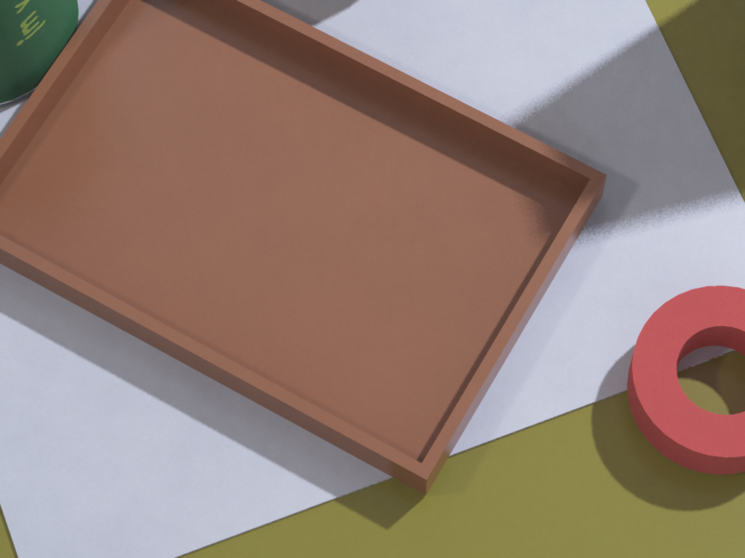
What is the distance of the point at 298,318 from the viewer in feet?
2.636

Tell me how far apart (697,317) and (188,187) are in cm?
18.6

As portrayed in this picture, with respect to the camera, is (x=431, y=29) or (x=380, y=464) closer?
(x=380, y=464)

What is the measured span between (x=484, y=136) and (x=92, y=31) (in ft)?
0.482

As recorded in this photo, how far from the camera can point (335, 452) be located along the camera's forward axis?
78.8 cm

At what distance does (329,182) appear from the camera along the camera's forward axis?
823 mm

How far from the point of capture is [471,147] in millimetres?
828

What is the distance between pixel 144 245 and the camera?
815 millimetres

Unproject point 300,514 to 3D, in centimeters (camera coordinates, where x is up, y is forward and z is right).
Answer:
(-8.0, 78.1, -2.4)

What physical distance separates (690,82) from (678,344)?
112 mm

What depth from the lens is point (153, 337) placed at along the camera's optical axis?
79.3cm

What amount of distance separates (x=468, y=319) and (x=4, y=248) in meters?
0.163

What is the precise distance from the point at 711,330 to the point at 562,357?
5.3cm

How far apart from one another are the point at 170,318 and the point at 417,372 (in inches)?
3.48

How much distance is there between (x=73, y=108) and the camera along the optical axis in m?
0.836

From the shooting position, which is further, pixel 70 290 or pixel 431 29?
pixel 431 29

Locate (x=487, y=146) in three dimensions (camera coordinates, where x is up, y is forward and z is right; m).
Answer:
(0.048, 0.828, 0.041)

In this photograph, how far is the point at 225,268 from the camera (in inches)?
31.93

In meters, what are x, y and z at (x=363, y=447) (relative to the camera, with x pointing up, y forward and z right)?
(-0.056, 0.772, -0.003)

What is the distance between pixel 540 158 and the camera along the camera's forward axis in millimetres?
814
